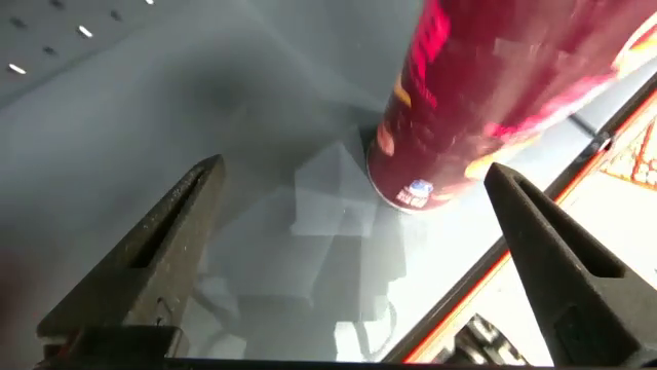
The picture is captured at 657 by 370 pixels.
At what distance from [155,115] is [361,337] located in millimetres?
199

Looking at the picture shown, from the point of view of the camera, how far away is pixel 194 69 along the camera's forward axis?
0.800ft

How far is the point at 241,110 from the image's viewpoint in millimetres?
236

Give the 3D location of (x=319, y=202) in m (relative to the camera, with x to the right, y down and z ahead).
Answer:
(-0.008, 0.009, 0.218)

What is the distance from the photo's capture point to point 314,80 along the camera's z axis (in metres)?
0.246

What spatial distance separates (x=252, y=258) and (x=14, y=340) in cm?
13.4

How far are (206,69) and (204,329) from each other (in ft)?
0.580

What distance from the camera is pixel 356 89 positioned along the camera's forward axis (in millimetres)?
245

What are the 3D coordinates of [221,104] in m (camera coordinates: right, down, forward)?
(-0.078, -0.059, 0.236)

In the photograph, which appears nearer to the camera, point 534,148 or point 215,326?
point 215,326

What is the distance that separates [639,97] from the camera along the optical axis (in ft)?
0.840

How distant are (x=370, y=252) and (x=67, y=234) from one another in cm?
18.5

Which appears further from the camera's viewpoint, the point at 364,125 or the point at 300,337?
the point at 364,125

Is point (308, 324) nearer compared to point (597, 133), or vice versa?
point (308, 324)

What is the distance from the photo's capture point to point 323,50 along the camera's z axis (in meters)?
0.252

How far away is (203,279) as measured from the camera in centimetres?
20.0

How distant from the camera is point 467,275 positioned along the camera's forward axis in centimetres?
21.1

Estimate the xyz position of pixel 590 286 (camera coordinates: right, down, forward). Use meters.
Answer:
(0.060, 0.022, 0.077)

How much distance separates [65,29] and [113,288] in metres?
0.216

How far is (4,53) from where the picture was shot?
0.197 m

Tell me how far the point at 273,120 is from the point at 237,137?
27 mm
